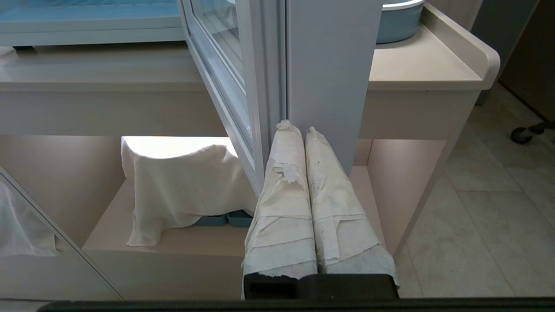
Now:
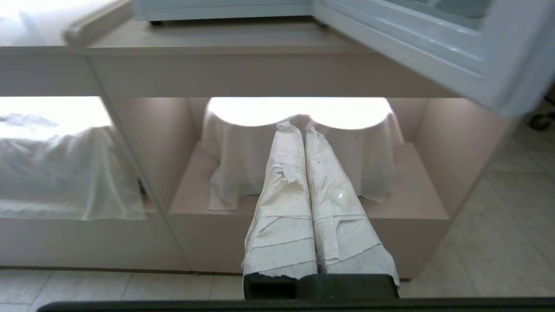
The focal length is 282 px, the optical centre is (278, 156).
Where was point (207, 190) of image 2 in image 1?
[130, 222]
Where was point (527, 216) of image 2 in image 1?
[498, 241]
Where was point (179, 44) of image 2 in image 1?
[20, 79]
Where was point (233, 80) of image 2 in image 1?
[97, 119]
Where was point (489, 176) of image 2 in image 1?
[462, 196]
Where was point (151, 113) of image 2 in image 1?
[48, 144]
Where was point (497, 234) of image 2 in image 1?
[464, 262]
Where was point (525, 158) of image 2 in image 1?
[502, 175]
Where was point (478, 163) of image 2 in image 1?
[411, 206]
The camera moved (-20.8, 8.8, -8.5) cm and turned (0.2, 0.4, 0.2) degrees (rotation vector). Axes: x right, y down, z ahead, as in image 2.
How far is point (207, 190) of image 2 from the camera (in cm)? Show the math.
Same point in image 1: (130, 222)
Lens distortion: small
With the camera's turn undone = (130, 222) rotated by (-0.2, -0.4, -0.2) degrees = (128, 224)
Disparity in x = 128 − 207 = -79 px
Pixels from centre = 128 − 278 = -150 px
Depth = (focal length × move right − pixels from centre × move ahead) ÷ disparity = (282 × (-20.8) − (-150) × (-8.5)) ÷ (-79) = (-5865.6 − 1275) ÷ (-79) = -7140.6 ÷ (-79) = 90.4 cm
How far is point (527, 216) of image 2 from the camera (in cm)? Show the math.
Same point in image 1: (498, 241)
Lens distortion: small
With the camera's turn undone = (498, 241) rotated by (-0.2, -0.4, -0.2) degrees = (495, 241)
Disparity in x = 495 − 527 = -32 px
Pixels from centre = 495 − 278 = 217 px
Depth = (focal length × move right − pixels from centre × move ahead) ÷ disparity = (282 × (-20.8) − 217 × (-8.5)) ÷ (-32) = (-5865.6 − (-1844.5)) ÷ (-32) = -4021.1 ÷ (-32) = 125.7 cm
